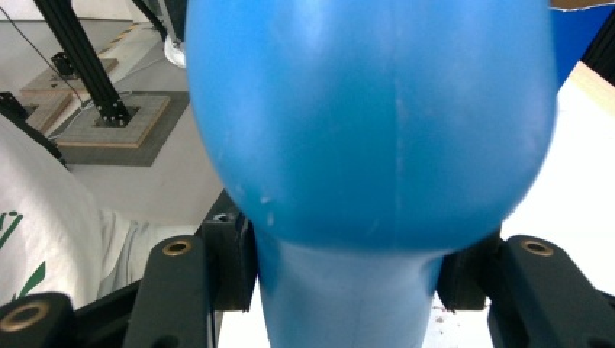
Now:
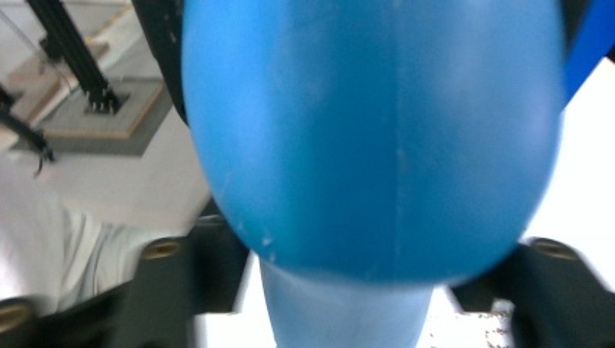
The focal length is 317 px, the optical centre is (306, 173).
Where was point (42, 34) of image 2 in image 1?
[54, 50]
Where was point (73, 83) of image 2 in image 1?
[84, 97]
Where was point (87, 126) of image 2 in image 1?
[98, 138]
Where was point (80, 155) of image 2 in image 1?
[91, 165]
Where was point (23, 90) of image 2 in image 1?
[36, 104]
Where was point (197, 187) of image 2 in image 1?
[205, 195]
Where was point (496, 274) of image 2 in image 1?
on the gripper
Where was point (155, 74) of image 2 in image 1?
[163, 88]
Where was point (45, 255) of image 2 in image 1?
[88, 242]
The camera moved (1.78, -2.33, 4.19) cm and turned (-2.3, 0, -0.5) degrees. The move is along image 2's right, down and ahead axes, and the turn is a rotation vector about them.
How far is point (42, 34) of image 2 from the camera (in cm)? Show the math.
In image 1: (54, 50)
Lens distortion: small
Without the rotation = (54, 50) rotated by (2.3, 0, 0.5) degrees = (51, 33)
Shift in x = 51 - 42 = 9 px, too small to triangulate
Estimated depth ≈ 192.2 cm
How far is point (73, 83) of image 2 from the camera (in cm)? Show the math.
In image 1: (84, 97)
Lens distortion: small
Without the rotation = (84, 97) rotated by (2.3, 0, 0.5) degrees = (82, 81)
Shift in x = 82 - 73 = 9 px, too small to triangulate
Estimated depth ≈ 167.8 cm
